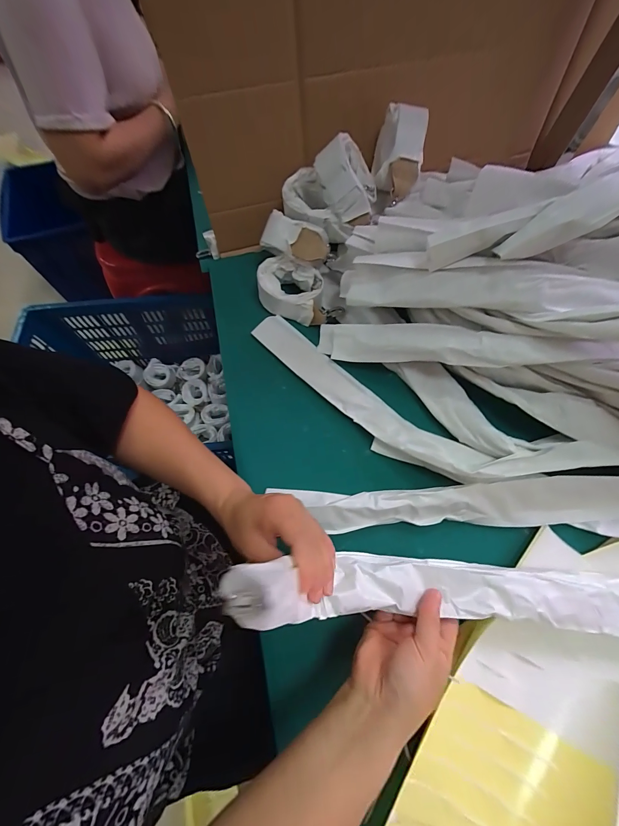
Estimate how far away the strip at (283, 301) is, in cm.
49.2
